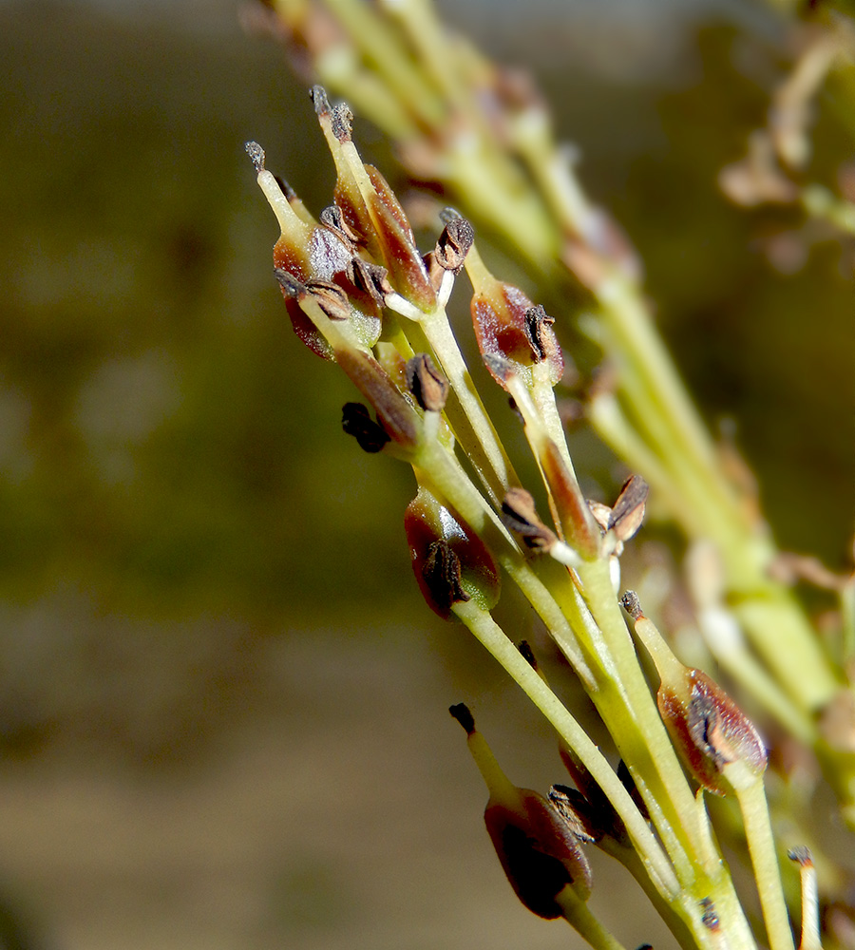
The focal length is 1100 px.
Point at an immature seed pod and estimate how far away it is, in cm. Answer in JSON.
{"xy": [527, 834], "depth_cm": 3.5}
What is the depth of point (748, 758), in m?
0.033
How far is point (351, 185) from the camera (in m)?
0.034
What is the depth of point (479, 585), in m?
0.034
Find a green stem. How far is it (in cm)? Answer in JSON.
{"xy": [573, 740], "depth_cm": 3.4}
